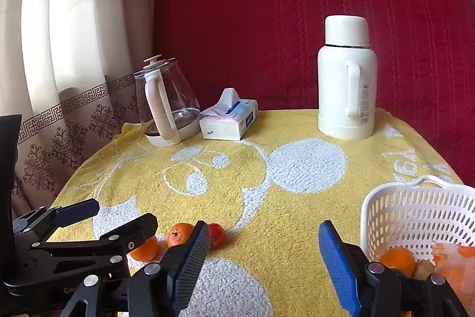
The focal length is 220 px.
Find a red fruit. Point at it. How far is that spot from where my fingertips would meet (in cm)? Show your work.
Where the fingertips would meet: pixel (263, 230), depth ≈ 12.9 cm
Red fruit: pixel (217, 231), depth ≈ 23.4 cm
Ahead = object depth - fingertip depth = 23.4 - 12.9 = 10.5 cm
Right of the fingertips ≈ -5.0 cm
Down from the fingertips ≈ 3.2 cm
Total distance = √(ahead² + right² + down²) = √(10.5² + (-5.0)² + 3.2²) = 12.1 cm
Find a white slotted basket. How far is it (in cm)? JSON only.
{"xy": [410, 215], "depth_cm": 18.9}
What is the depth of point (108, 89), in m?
0.719
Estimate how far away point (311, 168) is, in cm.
34.0
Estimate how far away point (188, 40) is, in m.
0.914
